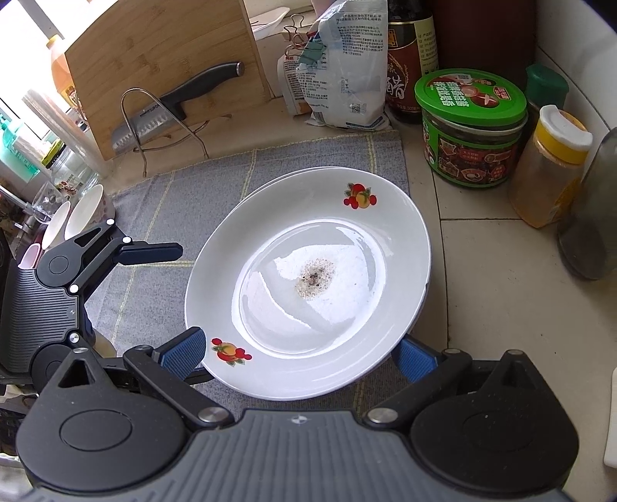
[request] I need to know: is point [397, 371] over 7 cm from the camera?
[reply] yes
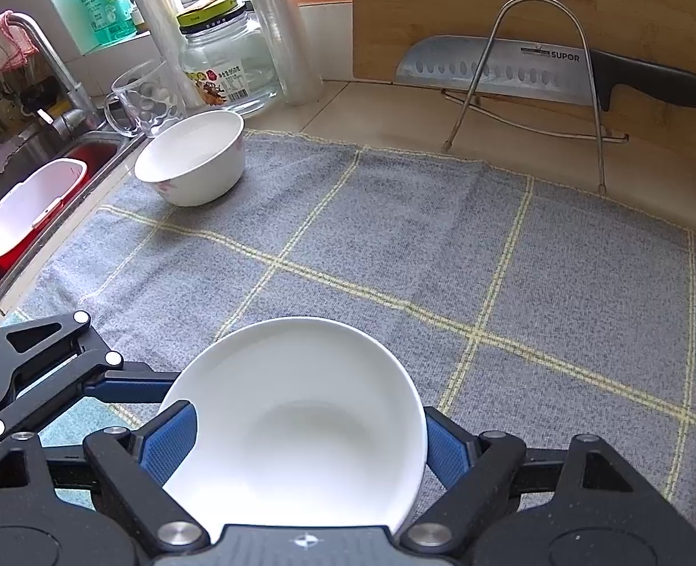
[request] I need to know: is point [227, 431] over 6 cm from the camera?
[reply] yes
